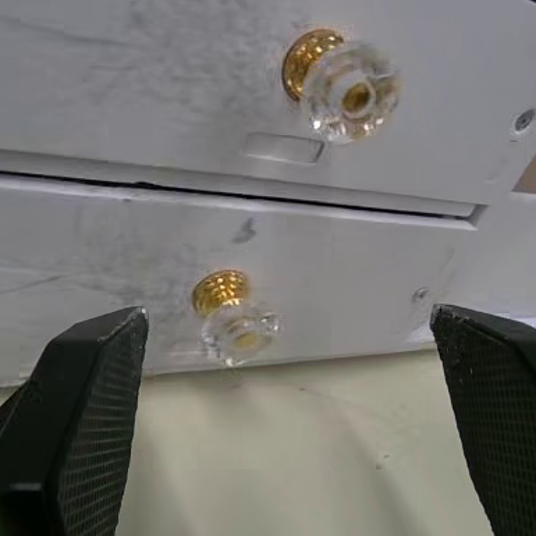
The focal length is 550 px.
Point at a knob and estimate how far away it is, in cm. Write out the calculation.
Location: (345, 84)
Endpoints: (294, 43), (382, 122)
Size in pixels = √((382 − 294)² + (122 − 43)²) = 118 px
True size ≈ 2.2 cm
Distance = focal length × true size / size in pixels = 550 × 2.2 / 118 = 10.3 cm
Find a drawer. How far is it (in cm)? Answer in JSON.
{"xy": [132, 49], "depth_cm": 9.5}
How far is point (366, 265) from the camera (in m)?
0.158
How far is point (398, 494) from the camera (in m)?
0.145
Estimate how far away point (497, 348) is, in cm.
7.6
